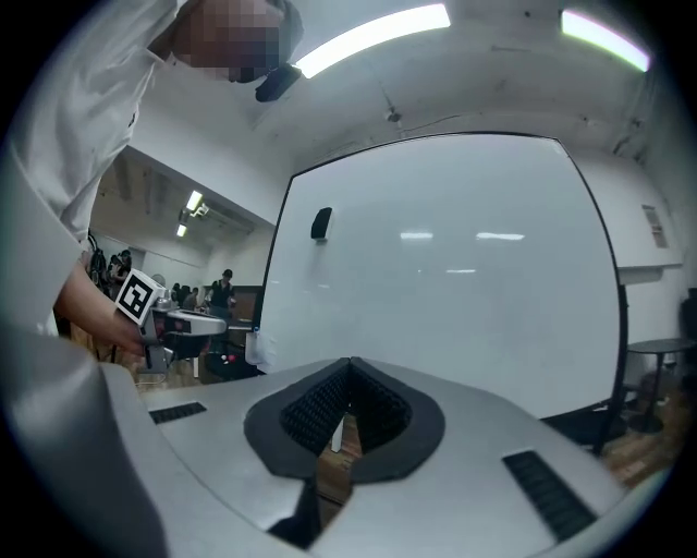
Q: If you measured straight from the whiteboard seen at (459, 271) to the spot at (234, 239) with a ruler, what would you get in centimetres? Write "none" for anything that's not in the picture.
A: roughly 528.3 cm
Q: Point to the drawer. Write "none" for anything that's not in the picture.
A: none
